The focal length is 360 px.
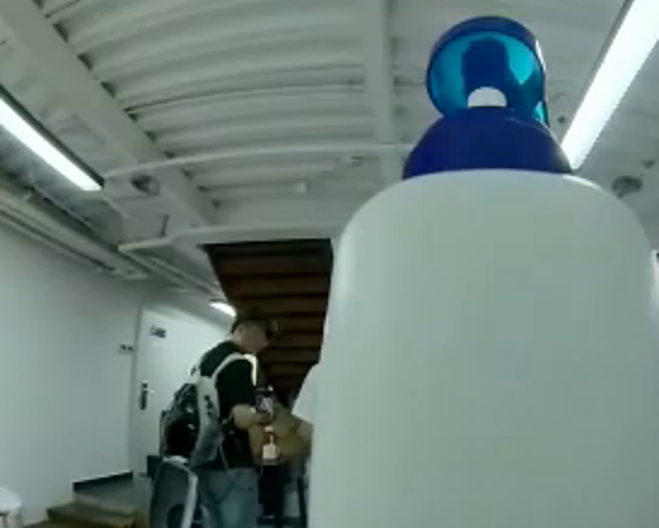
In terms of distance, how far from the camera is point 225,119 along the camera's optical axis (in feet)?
8.21

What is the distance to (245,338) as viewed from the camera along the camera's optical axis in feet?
7.32

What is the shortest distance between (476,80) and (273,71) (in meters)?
2.24

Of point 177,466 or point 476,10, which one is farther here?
point 177,466

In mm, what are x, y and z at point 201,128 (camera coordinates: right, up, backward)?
(-887, 899, -2617)

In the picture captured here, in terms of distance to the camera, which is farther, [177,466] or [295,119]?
[295,119]

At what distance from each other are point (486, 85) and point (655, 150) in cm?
282.8

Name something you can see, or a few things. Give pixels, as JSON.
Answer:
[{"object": "bottle", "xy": [496, 425]}]

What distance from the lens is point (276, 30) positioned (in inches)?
71.69

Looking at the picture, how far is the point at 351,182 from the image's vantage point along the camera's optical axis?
3043 millimetres

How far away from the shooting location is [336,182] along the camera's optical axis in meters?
3.07

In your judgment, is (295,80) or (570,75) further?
(295,80)

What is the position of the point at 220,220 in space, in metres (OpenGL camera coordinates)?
(-0.975, 0.392, -3.542)

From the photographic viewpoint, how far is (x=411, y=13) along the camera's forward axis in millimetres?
1592

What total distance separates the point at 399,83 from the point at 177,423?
218.5cm

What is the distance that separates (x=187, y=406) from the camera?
1.97 meters

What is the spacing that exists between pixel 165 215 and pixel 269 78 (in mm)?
2069

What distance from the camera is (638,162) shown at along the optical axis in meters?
1.99
